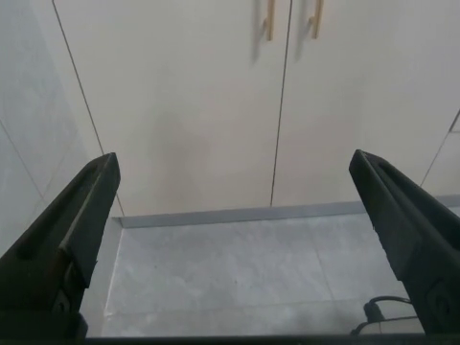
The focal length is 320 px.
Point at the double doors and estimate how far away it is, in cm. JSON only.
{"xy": [195, 96], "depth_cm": 65.4}
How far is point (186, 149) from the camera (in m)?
0.737
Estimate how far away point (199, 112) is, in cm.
67.8
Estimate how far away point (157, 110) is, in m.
0.667
